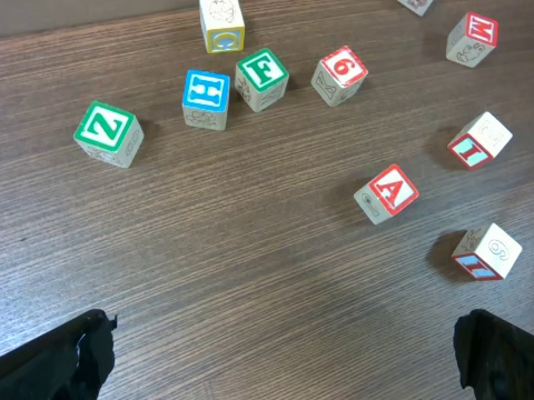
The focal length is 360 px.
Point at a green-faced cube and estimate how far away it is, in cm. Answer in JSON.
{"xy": [261, 73], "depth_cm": 26.7}
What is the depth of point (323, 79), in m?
0.289
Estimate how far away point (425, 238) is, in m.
0.286
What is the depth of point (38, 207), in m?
0.245
